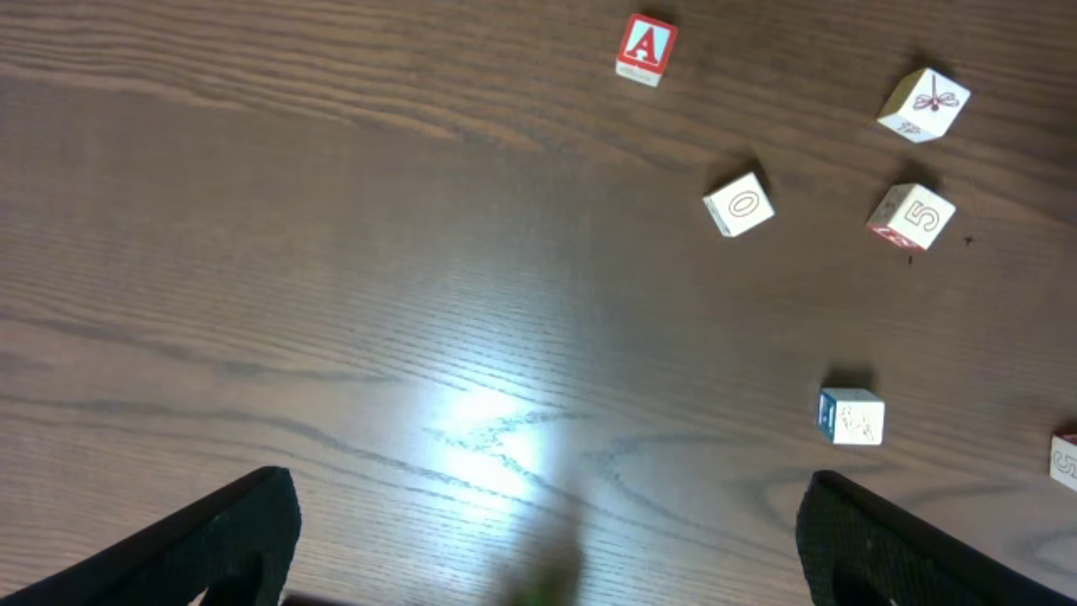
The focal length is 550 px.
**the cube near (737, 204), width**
Roughly 3.4 cm.

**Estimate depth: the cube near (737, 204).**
Roughly 34.3 cm.

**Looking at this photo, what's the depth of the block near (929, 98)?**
Roughly 32.3 cm.

